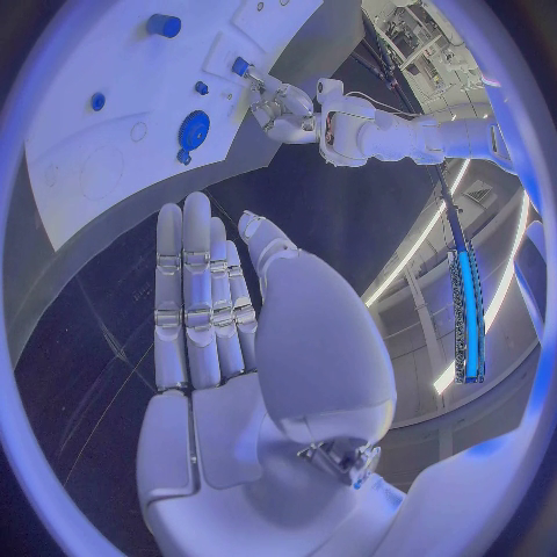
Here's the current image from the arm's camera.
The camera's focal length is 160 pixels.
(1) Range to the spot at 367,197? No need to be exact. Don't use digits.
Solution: thirty-four inches
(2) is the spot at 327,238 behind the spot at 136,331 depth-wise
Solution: yes
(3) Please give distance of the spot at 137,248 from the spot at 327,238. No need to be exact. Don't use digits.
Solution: forty-five inches
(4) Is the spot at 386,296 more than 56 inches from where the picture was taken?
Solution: yes
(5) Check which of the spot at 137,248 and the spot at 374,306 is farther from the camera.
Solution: the spot at 374,306
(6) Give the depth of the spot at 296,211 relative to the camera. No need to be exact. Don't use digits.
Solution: thirty-nine inches
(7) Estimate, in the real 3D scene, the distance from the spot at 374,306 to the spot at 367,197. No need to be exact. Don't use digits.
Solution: eighty-eight inches
